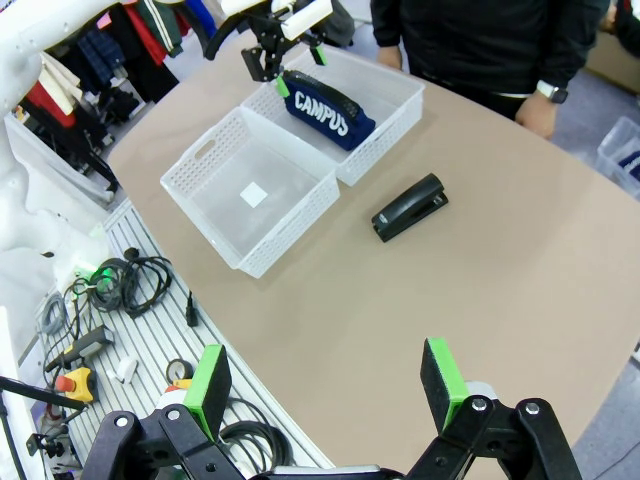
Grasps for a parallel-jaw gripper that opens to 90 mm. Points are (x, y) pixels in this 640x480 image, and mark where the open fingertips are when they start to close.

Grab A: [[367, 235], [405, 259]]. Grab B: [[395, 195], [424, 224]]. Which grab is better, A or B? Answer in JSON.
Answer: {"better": "B", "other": "slips"}

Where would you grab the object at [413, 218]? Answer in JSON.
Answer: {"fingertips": [[398, 190], [427, 225]]}

